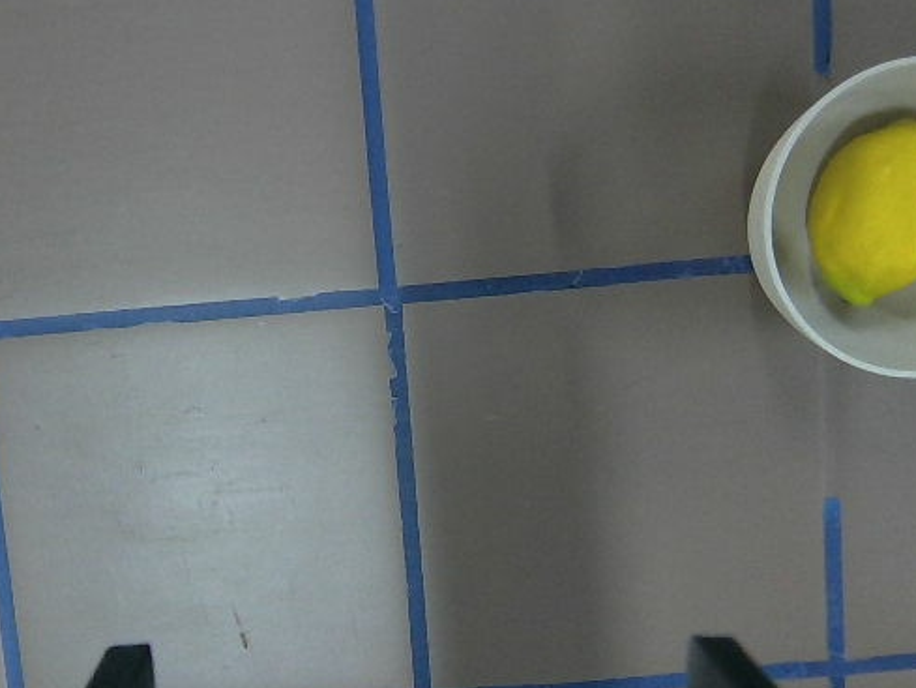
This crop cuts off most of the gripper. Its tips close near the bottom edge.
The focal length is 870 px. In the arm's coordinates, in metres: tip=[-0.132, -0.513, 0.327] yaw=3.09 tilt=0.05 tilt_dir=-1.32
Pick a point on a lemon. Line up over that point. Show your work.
Lemon: at (877, 194)
Where the gripper would land: (383, 408)
Gap right in the picture ≈ 0.241 m
Gap up in the picture ≈ 0.109 m
Picture right, in the arm's axes = (cos(yaw), sin(yaw)) = (cos(3.09), sin(3.09)) = (-0.999, 0.052)
Picture up, in the arm's axes = (-sin(yaw), cos(yaw)) = (-0.052, -0.999)
Move = gap right × picture right + gap up × picture up = 0.241 × (-0.999, 0.052) + 0.109 × (-0.052, -0.999) = (-0.246, -0.096) m
New position = tip + move = (-0.132, -0.513) + (-0.246, -0.096) = (-0.378, -0.609) m
Length of the move = √((-0.246)² + (-0.096)²) = 0.264 m
Lined up to begin with (within 0.02 m)? 0.264 ≥ 0.02, so no
